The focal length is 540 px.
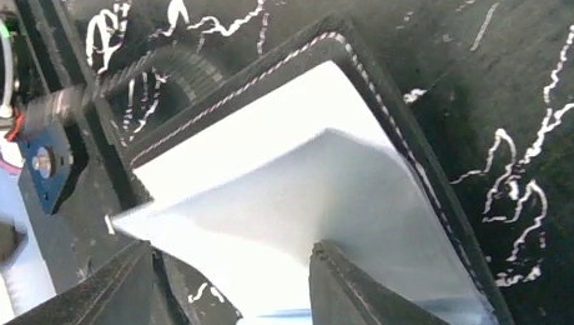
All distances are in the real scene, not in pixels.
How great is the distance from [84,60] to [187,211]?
153 millimetres

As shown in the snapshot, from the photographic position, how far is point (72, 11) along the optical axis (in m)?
0.278

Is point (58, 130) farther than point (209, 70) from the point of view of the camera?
Yes

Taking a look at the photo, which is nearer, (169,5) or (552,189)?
(552,189)

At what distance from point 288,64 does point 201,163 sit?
4.1cm

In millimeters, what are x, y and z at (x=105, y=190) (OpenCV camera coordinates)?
(-98, 15, 283)

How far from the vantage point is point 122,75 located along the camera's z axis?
0.810 ft

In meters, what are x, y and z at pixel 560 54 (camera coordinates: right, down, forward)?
(0.054, -0.022, 0.114)

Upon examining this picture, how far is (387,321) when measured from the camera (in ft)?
0.290

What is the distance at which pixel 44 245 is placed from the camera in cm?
35.3

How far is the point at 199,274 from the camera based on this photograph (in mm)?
220

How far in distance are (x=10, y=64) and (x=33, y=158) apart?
60 millimetres

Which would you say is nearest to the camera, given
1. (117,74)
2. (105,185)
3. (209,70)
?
(209,70)

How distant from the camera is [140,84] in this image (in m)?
0.236

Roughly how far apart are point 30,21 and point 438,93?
28.0cm

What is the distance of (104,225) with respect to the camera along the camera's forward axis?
291 millimetres

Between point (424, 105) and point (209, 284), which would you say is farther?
point (209, 284)

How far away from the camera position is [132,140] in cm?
24.7

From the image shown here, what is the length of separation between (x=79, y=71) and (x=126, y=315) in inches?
8.25

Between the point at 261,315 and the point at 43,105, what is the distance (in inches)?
8.25

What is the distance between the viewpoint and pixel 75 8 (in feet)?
0.904

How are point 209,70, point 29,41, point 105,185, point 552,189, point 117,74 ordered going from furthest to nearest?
point 29,41 → point 105,185 → point 117,74 → point 209,70 → point 552,189

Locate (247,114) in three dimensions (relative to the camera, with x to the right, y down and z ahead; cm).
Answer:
(-1.1, -1.2, 14.0)
